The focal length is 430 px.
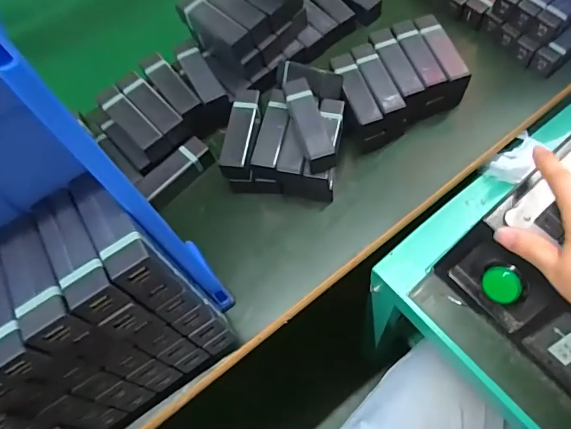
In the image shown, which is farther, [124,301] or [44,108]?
[124,301]

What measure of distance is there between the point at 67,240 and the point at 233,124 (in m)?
0.210

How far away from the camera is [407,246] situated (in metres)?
0.457

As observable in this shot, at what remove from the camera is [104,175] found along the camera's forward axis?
268 mm

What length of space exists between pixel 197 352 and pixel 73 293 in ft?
0.442

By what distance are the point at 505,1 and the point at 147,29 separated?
2.089ft

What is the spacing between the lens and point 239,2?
1.542ft

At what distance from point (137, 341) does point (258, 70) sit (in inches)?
12.65

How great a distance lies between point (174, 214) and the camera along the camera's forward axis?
46.6 centimetres

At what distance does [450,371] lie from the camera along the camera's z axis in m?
0.468

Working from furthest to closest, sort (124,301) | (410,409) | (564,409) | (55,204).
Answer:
(410,409), (564,409), (55,204), (124,301)

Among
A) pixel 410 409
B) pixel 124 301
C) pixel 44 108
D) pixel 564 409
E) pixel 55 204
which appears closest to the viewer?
pixel 44 108

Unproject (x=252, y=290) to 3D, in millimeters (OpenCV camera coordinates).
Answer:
(-30, 74, 421)

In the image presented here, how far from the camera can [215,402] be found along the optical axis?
2.178 feet

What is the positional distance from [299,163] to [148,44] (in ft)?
1.916

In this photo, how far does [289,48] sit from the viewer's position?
0.501 m

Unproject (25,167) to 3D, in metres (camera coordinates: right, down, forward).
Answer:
(-0.173, -0.031, 0.314)

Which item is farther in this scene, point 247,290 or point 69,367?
point 247,290

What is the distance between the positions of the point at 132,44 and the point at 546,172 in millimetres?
759

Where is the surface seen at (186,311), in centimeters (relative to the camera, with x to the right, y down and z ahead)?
(-6.9, 7.1, 31.9)

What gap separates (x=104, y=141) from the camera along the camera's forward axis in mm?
482

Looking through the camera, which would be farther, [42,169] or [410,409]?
[410,409]

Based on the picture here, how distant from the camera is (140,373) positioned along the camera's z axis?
1.109ft
